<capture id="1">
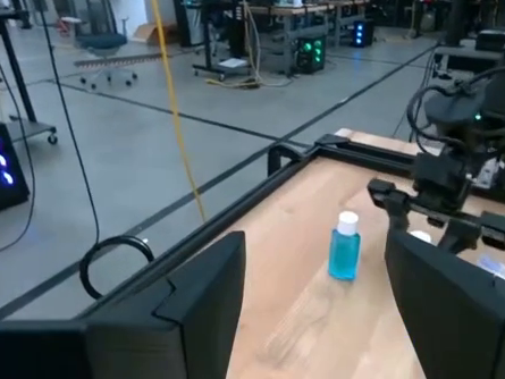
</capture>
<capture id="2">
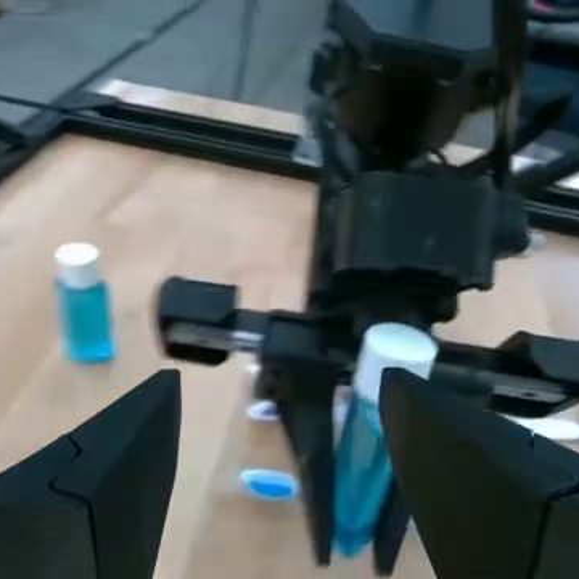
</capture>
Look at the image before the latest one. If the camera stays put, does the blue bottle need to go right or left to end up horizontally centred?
left

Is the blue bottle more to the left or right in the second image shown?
left

